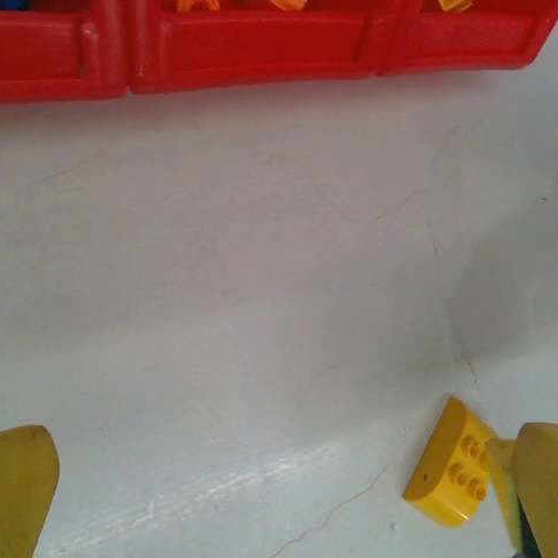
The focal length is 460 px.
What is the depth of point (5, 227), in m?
0.174
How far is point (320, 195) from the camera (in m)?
0.236
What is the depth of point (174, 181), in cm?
20.4
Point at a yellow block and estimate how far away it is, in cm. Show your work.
Pixel: (446, 487)
Edge pixels: (432, 519), (480, 420)
Span in the image = sqrt((480 - 432)^2 + (519 - 420)^2) = 110 px
Actual span: about 5.9 cm
Depth = focal length * actual span / span in the image = 460 * 5.9 / 110 = 24.7 cm
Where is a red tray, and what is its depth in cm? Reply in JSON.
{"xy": [233, 45], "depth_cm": 17.4}
